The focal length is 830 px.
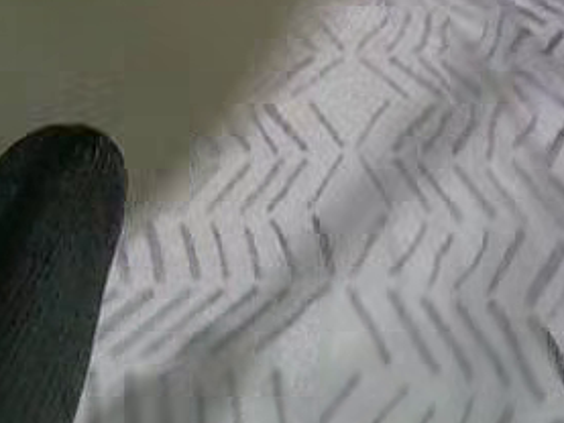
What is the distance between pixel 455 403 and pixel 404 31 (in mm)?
214

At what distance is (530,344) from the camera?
32.7 centimetres

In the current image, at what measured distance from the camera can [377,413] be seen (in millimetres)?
328

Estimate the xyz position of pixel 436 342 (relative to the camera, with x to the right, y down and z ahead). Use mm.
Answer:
(62, 52, 338)

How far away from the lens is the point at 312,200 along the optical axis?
0.394 m

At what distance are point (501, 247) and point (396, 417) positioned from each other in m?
0.085

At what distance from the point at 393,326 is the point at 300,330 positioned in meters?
0.039

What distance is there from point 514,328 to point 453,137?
10.4cm

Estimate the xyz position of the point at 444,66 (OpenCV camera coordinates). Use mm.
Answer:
(86, -76, 425)

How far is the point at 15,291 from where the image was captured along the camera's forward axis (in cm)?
7.1

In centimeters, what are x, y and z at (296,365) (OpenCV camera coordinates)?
(0.6, 6.2, 34.8)

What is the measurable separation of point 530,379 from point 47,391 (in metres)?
0.271

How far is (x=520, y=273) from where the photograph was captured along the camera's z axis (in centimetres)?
34.5

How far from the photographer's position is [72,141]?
0.094m

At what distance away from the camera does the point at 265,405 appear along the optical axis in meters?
0.342

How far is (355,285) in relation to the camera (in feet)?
1.184

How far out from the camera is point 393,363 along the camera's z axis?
33.7 centimetres

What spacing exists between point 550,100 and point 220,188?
16.7cm
